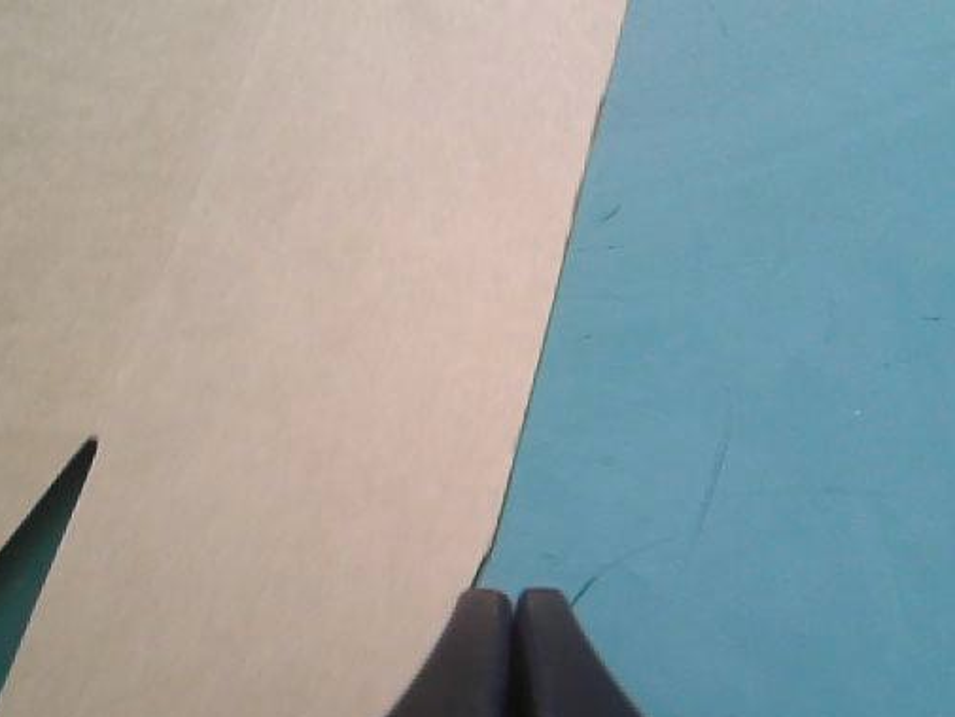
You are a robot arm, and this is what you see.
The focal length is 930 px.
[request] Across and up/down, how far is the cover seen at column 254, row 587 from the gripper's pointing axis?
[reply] Left: 5.9 cm, then down: 4.1 cm.
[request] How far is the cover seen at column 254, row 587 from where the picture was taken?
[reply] About 21.6 cm.
